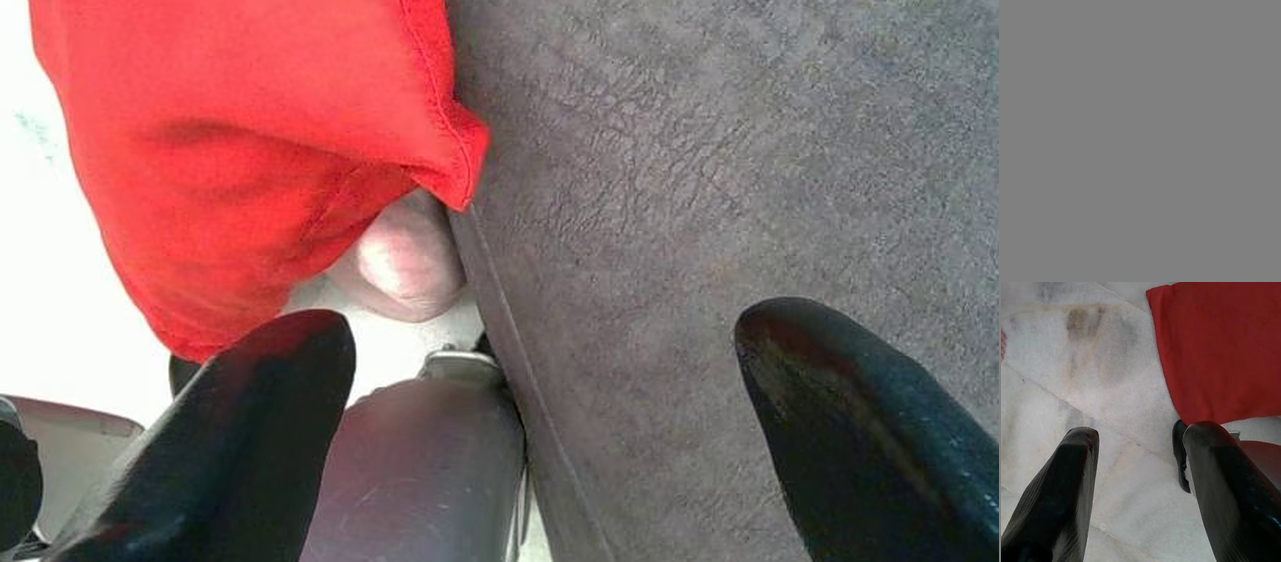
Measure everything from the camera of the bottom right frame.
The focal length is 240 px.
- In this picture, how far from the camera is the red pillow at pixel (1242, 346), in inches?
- 16 inches
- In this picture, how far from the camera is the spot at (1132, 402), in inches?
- 25 inches
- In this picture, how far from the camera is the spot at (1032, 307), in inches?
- 25 inches
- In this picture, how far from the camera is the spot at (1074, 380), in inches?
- 25 inches
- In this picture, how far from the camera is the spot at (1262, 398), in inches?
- 15 inches
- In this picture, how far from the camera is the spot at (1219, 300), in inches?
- 16 inches
